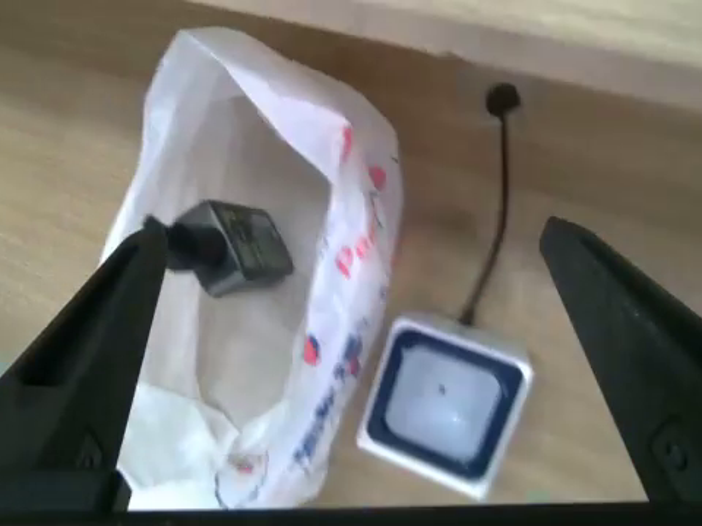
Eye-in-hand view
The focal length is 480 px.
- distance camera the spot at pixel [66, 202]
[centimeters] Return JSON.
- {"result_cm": 46.0}
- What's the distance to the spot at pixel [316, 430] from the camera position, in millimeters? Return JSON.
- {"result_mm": 280}
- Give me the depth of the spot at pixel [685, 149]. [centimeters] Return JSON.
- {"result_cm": 34.2}
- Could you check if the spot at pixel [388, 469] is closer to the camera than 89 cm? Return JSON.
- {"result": true}
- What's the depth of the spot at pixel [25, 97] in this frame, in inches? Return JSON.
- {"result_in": 18.7}
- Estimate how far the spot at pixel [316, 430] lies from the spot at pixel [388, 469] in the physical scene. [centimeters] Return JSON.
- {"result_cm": 13.0}
